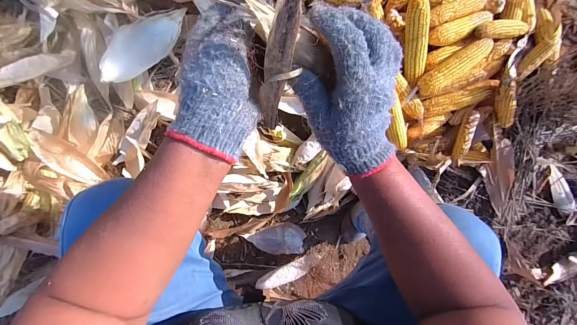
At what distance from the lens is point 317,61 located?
251mm

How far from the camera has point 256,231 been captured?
770mm

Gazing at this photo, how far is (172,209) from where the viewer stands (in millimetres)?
240

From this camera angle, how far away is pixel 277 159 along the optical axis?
73.9 cm

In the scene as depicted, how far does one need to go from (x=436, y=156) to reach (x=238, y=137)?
55.5 centimetres

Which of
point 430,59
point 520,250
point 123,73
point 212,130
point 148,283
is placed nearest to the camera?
point 212,130

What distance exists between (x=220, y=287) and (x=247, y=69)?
0.346m

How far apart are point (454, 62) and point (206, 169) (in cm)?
71.9

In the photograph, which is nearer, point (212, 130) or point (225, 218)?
point (212, 130)

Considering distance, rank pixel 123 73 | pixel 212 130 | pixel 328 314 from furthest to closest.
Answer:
pixel 123 73
pixel 328 314
pixel 212 130

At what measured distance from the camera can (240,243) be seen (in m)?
0.752

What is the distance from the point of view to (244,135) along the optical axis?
0.251 metres

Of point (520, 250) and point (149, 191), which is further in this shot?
point (520, 250)

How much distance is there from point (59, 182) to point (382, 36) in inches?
28.60

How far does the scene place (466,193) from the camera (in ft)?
2.602

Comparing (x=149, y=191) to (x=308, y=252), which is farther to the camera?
(x=308, y=252)

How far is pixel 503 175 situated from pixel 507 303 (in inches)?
25.74

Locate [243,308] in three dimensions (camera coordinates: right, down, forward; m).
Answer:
(-0.056, 0.181, 0.332)

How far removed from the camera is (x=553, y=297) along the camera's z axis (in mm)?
844

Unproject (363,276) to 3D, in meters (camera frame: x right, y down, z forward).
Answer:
(0.115, 0.175, 0.410)

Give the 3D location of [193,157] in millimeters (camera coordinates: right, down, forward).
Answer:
(-82, -4, 230)

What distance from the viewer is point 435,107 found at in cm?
74.5

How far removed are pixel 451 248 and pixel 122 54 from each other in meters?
0.741
